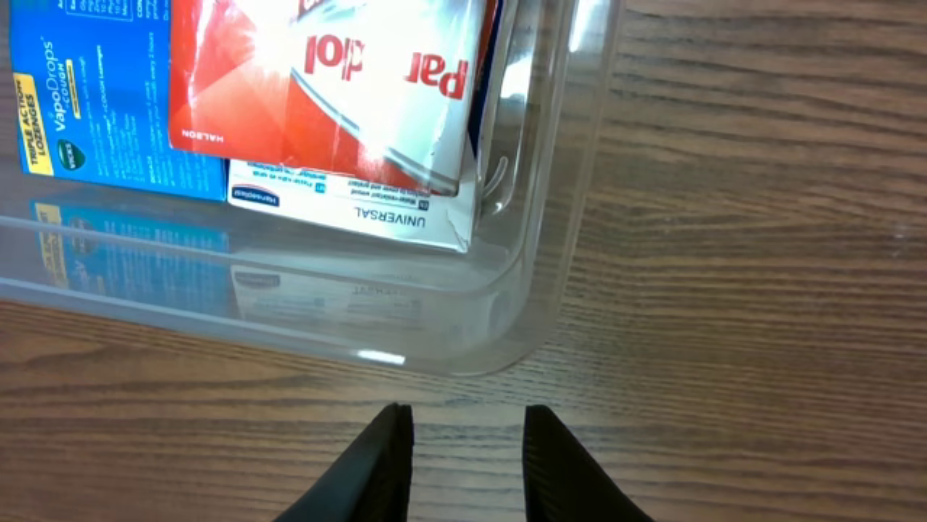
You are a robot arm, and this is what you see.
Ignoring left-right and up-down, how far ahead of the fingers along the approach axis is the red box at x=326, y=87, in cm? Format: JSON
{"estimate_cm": 7.6}
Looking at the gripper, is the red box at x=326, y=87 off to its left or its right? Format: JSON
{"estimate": "left"}
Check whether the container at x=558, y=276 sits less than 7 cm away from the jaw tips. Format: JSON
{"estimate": false}
